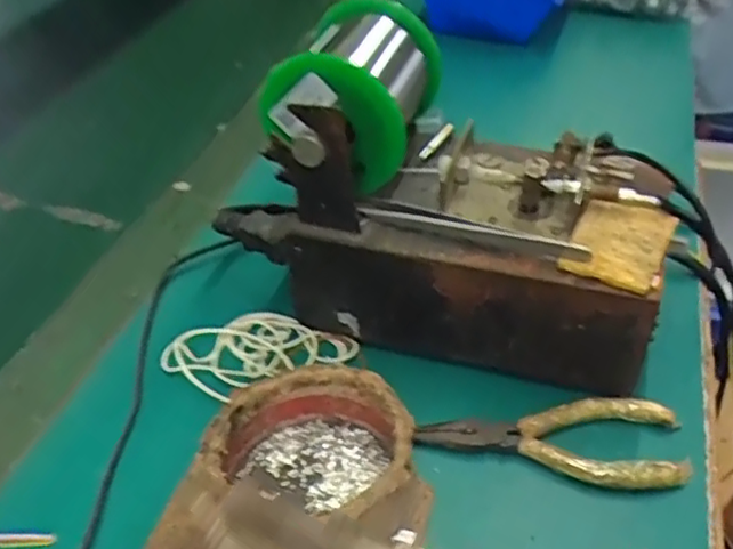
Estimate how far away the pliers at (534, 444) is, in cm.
34.4
